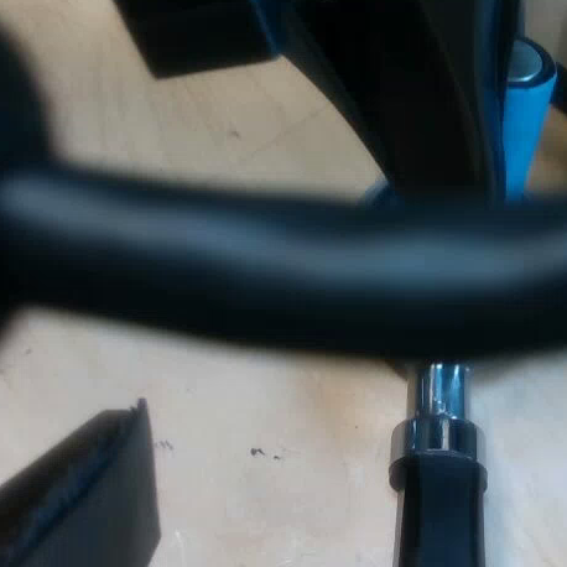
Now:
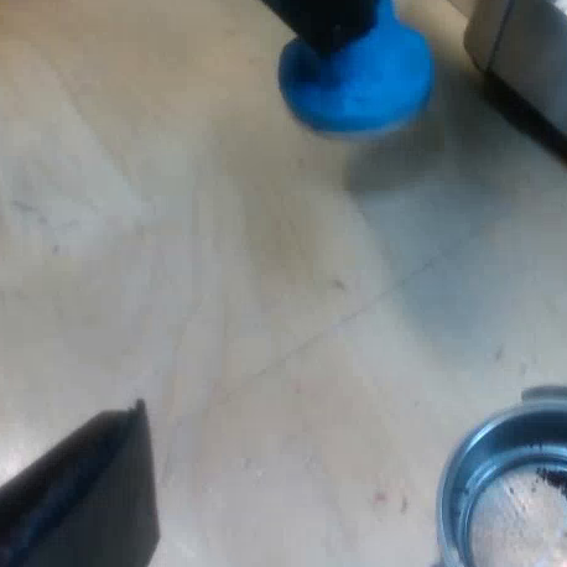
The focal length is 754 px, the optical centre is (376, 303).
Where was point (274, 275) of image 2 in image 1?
[176, 128]
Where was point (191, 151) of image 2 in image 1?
[92, 35]
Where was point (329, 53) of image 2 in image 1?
moved
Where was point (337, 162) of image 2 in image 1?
hidden
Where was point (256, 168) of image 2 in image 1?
hidden
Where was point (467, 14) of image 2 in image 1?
out of view
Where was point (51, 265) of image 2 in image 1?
out of view
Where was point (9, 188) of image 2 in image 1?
out of view
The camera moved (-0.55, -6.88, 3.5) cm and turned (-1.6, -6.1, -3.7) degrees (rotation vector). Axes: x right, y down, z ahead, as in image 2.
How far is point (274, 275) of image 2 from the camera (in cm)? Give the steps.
In image 1: (176, 128)
Lens distortion: small
Without the rotation = (176, 128) rotated by (1.6, 6.1, 3.7) degrees = (271, 100)
Parallax in y = 100 − 275 = -175 px
Pixels from centre = 100 − 303 = -203 px
Depth = (focal length × move down − pixels from centre × move ahead) / parallax = (754 × (-6.88) − (-203) × 3.5) / (-175) = (-5187.52 − (-710.5)) / (-175) = -4477.02 / (-175) = 25.6 cm
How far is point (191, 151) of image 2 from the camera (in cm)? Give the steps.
In image 1: (92, 35)
Lens distortion: small
Without the rotation = (92, 35) rotated by (1.6, 6.1, 3.7) degrees = (196, 5)
Parallax in y = 5 − 151 = -146 px
Pixels from centre = 5 − 303 = -298 px
Depth = (focal length × move down − pixels from centre × move ahead) / parallax = (754 × (-6.88) − (-298) × 3.5) / (-146) = (-5187.52 − (-1043)) / (-146) = -4144.52 / (-146) = 28.4 cm
